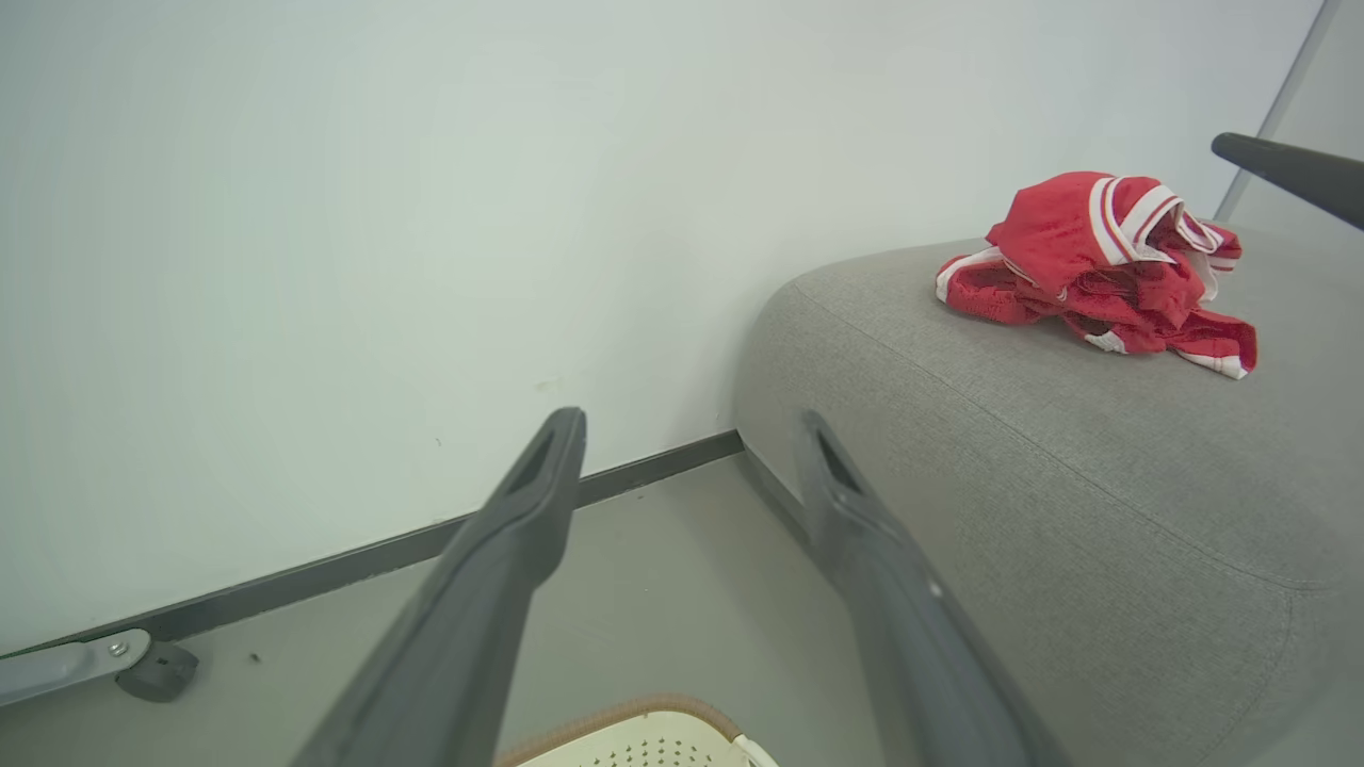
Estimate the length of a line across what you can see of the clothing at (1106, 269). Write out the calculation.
Real span ≈ 13.9 cm
Opposite edges: (1091, 343), (1126, 177)
Span in the image = √((1126 − 1091)² + (343 − 177)²) = 170 px
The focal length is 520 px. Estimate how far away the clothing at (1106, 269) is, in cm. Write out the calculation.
Depth = focal length × real span / span in the image = 520 × 13.9 / 170 = 42.5 cm
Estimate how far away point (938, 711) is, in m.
0.07
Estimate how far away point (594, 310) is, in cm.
58.9
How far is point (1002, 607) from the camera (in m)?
0.41
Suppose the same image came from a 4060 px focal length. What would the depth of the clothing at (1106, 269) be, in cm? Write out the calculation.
Depth = focal length × real span / span in the image = 4060 × 13.9 / 170 = 332.0 cm
